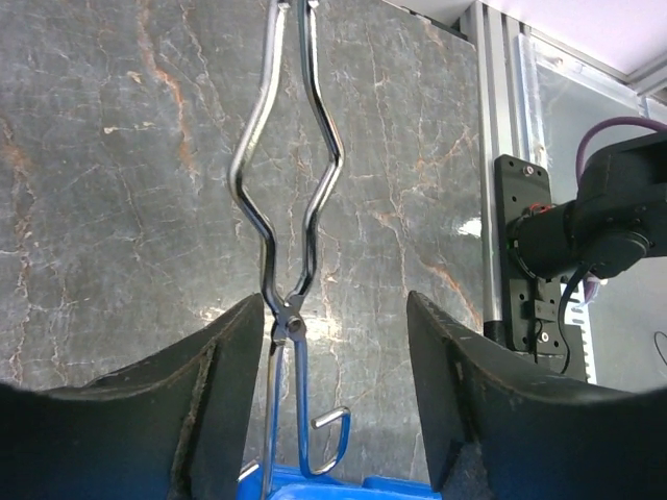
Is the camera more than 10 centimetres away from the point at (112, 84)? Yes
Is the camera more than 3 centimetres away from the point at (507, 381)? Yes
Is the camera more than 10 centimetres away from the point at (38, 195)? Yes
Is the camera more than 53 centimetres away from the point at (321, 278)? No
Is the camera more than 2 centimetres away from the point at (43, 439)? Yes
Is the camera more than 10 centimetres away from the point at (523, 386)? No
